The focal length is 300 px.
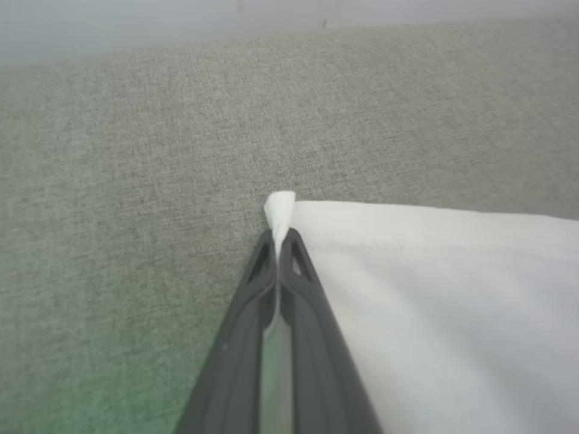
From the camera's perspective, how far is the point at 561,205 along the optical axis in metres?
0.116

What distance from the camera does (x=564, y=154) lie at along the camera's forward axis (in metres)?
0.127

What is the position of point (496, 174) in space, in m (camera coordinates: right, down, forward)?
(0.081, -0.017, 0.117)

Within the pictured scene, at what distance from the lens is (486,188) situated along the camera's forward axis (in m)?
0.114

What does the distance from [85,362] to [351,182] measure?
9.8 cm

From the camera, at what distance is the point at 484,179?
115 mm

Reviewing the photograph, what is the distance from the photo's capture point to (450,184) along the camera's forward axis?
0.113m

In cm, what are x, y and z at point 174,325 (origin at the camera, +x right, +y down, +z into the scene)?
(-3.2, 3.0, 7.7)

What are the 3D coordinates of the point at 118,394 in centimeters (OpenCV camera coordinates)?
(-4.3, 4.5, 6.8)

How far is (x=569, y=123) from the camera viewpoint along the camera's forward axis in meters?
0.137

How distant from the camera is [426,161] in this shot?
11.6 cm

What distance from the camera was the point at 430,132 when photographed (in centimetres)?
12.3

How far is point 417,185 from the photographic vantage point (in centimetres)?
11.1
